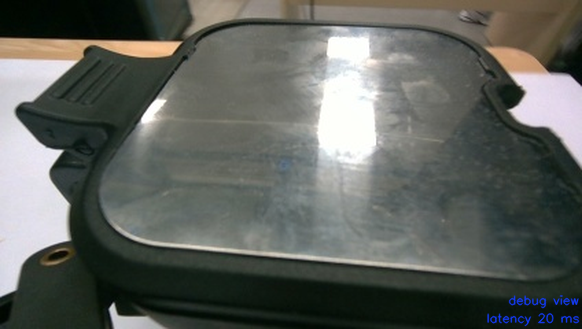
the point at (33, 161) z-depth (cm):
20.0
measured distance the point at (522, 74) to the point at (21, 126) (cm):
40.5
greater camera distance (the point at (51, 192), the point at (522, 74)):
point at (522, 74)
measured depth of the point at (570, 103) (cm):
22.0
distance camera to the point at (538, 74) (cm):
24.8
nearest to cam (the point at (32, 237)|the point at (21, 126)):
point at (32, 237)
